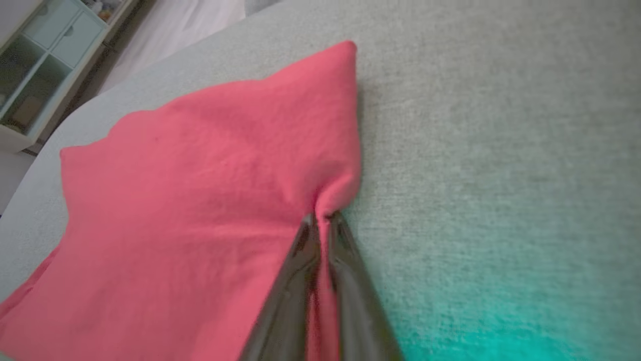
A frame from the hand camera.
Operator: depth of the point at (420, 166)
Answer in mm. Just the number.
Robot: 93
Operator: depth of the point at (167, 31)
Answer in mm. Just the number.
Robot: 1523
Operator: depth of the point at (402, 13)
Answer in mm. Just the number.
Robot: 135
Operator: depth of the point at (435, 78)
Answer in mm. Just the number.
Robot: 105
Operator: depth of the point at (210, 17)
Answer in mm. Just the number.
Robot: 1315
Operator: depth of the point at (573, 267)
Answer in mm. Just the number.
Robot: 66
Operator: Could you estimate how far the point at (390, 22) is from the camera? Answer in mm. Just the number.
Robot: 135
